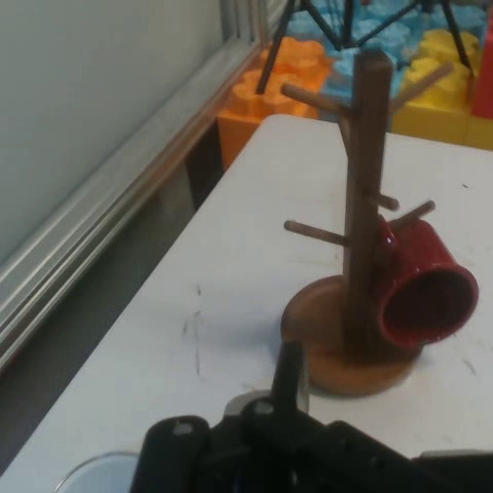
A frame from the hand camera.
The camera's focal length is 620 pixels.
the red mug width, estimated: 9.6 centimetres
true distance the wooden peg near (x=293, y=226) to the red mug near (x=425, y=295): 18.3 centimetres
